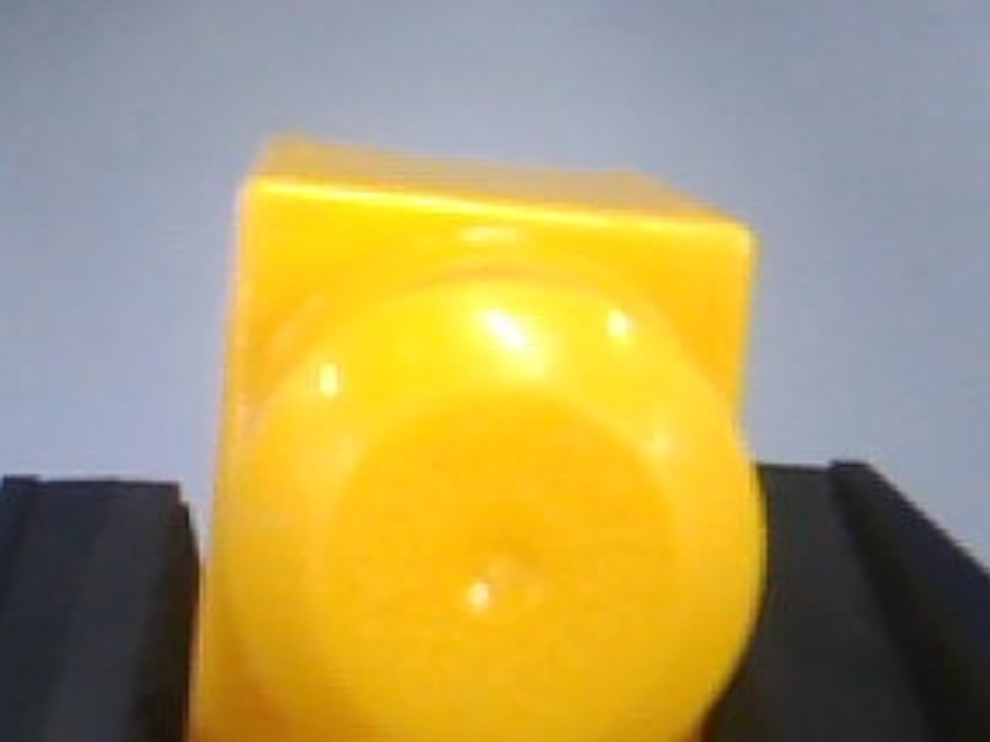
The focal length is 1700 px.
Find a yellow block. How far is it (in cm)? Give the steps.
Location: (482, 592)
Endpoints: (207, 579), (744, 633)
Span in pixels = sqrt((744 - 207)^2 + (633 - 579)^2) = 540 px
Real span: about 3.1 cm
Distance from the camera = focal length * real span / span in pixels = 1700 * 3.1 / 540 = 9.8 cm
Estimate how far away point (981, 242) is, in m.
1.28
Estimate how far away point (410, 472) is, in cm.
9.1
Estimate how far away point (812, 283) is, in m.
1.25
